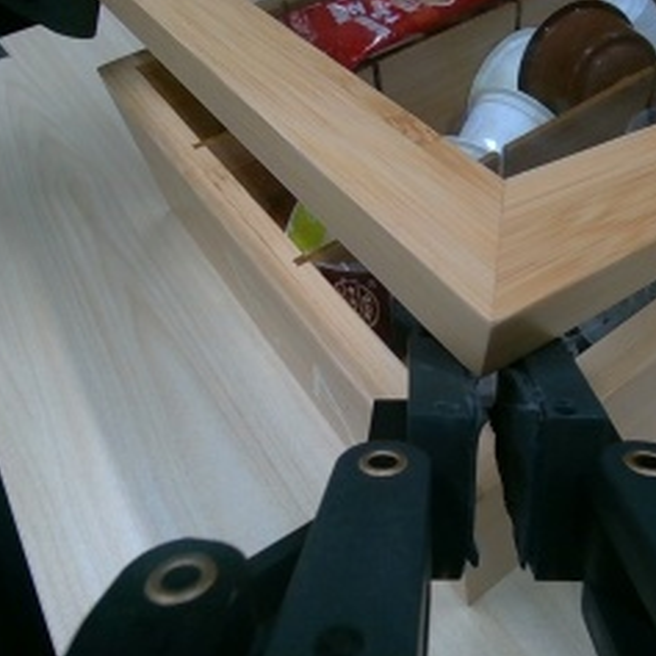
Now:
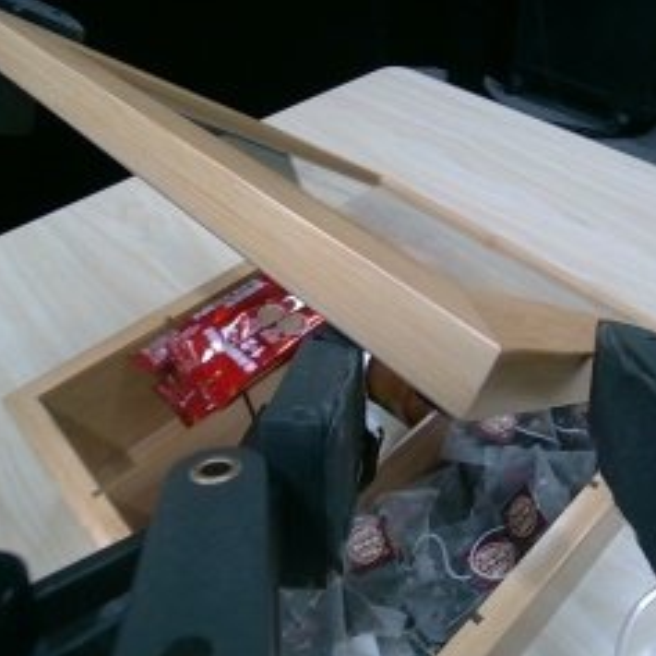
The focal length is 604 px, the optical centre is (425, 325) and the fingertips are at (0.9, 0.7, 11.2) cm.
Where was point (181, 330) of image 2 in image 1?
[299, 10]
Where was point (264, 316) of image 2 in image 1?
out of view
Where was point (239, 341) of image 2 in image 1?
[369, 12]
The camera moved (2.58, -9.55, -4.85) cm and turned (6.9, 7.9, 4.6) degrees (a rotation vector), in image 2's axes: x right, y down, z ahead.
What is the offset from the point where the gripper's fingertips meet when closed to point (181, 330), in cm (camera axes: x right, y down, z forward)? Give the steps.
Same point in image 1: (299, 10)
Lens distortion: small
With the camera's turn undone = (299, 10) rotated by (-6.9, -7.9, -4.6) degrees = (196, 101)
Parallax in y = 101 − 330 = -229 px
Pixels from centre = 101 − 325 = -224 px
Depth = (focal length × move down − pixels from centre × move ahead) / parallax = (604 × (-9.55) − (-224) × (-4.85)) / (-229) = (-5768.2 − 1086.4) / (-229) = -6854.6 / (-229) = 29.9 cm
Right of the camera = (x − centre x) × depth / focal length = (181 − 425) × 29.9 / 604 = -12.1 cm
Down from the camera = (y − centre y) × depth / focal length = (330 − 325) × 29.9 / 604 = 0.2 cm
From the fingertips = (right, down, depth) − fingertips = (-12.1, 0.2, 29.9) − (0.9, 0.7, 11.2) = (-13.0, -0.5, 18.7) cm
Between the fingers? no
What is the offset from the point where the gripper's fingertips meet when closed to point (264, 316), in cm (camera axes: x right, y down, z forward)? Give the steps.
Same point in image 1: out of view, so can't triangulate
Estimated depth ≈ 30.1 cm
Right of the camera = (x − centre x) × depth / focal length = (264 − 425) × 30.1 / 604 = -8.0 cm
Down from the camera = (y − centre y) × depth / focal length = (316 − 325) × 30.1 / 604 = -0.4 cm
From the fingertips = (right, down, depth) − fingertips = (-8.0, -0.4, 30.1) − (0.9, 0.7, 11.2) = (-8.9, -1.1, 18.9) cm
Between the fingers? no
